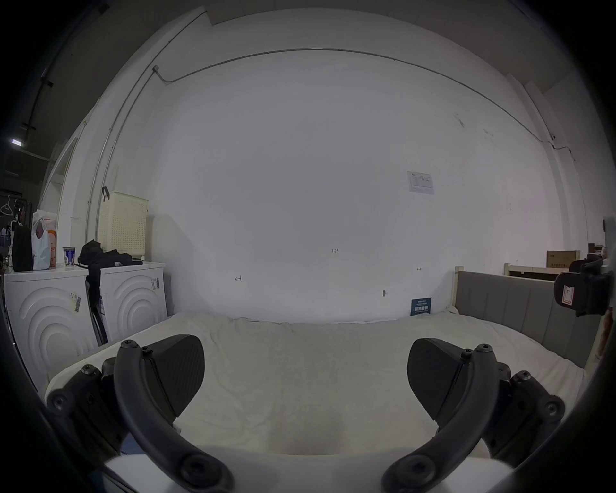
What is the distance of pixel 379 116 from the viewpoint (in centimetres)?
118.0

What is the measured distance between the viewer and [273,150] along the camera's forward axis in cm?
118.8

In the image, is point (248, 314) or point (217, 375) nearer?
point (217, 375)

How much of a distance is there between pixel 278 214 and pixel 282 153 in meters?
0.455

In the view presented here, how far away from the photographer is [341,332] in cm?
93.5

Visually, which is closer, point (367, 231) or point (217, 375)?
point (217, 375)

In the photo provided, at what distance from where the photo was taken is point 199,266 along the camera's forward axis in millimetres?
1190

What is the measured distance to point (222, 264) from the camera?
118.2 centimetres

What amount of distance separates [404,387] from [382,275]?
79.6cm

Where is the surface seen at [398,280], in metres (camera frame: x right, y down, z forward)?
(0.622, 0.228, 1.145)

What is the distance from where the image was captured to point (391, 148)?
1173 millimetres

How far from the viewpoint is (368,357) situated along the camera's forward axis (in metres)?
0.656

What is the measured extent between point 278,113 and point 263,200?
0.749 metres

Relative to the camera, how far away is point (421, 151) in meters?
1.166

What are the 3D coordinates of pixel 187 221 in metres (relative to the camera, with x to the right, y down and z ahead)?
(-0.934, -0.202, 1.204)

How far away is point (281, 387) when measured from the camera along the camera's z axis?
1.560 feet

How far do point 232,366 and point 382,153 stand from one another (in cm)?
155.1

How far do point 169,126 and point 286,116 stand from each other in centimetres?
127.6

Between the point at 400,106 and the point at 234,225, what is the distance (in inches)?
68.41

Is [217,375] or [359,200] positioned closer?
[217,375]

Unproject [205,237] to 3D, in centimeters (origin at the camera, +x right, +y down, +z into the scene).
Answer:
(-74.6, -7.4, 119.3)
